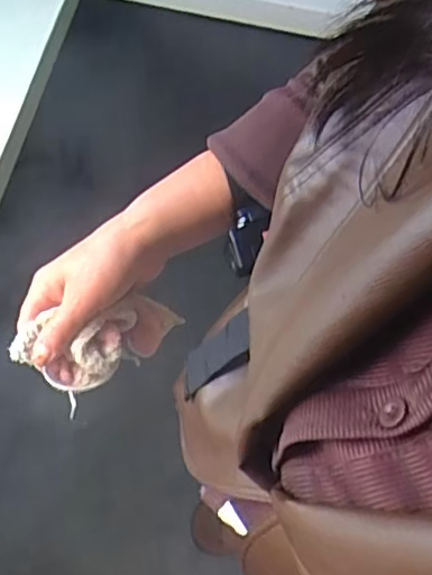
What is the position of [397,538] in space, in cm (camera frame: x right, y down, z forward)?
(5.7, 7.9, 20.9)

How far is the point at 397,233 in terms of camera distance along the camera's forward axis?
0.726ft

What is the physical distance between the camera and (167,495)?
132.8 cm

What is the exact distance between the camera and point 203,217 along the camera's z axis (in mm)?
481

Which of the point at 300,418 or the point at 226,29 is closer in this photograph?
the point at 300,418

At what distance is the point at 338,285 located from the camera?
242 millimetres

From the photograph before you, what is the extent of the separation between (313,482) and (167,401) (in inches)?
41.85

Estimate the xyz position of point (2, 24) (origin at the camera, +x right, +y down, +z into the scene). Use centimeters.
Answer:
(-33.9, -41.9, 99.7)

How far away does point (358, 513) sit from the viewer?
0.225 m

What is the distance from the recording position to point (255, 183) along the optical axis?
45.3 centimetres

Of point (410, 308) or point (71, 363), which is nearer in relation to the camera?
point (410, 308)

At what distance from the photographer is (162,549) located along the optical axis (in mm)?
1299

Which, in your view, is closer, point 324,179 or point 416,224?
point 416,224

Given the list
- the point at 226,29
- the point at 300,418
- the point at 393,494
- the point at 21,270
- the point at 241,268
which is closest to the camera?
the point at 393,494

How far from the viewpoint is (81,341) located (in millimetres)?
485

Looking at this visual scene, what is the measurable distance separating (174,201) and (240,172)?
5.4 cm

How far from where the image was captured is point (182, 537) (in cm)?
131.5

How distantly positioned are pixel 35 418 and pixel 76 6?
74.0cm

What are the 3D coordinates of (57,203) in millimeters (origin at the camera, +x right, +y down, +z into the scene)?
(-243, -128, 974)

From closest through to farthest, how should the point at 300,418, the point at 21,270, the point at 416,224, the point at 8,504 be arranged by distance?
the point at 416,224 → the point at 300,418 → the point at 21,270 → the point at 8,504

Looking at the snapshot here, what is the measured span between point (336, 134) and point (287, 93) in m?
0.199

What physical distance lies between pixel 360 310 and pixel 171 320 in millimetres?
368

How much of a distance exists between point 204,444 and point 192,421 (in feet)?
0.098
